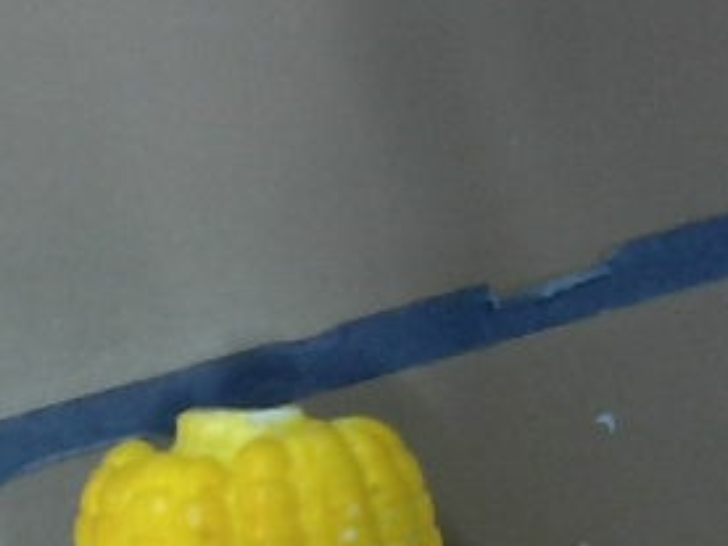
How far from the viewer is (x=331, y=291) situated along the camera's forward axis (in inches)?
7.65

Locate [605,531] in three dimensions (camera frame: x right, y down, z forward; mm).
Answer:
(38, 41, 195)

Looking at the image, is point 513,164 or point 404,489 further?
point 513,164

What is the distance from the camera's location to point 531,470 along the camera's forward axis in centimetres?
19.5

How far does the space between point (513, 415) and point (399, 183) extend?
0.135 feet

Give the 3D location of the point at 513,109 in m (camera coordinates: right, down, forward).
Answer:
(0.023, -0.026, 0.197)

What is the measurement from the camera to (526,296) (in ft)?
0.642

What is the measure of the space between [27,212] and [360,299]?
5.5 centimetres

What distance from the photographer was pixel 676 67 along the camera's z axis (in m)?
0.198

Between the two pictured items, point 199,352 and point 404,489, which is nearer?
point 404,489

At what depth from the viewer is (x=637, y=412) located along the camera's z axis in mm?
196

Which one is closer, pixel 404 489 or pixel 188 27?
pixel 404 489

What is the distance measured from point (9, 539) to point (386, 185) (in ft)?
0.271

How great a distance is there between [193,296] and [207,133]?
26 mm

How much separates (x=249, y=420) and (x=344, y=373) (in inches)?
1.33

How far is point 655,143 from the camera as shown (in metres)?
0.198

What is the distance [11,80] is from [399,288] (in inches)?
2.75

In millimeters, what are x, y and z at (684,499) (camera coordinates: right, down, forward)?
(51, 36, 196)

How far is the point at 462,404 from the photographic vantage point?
195mm

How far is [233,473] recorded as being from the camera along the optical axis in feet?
0.506

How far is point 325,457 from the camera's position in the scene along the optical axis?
0.508 feet
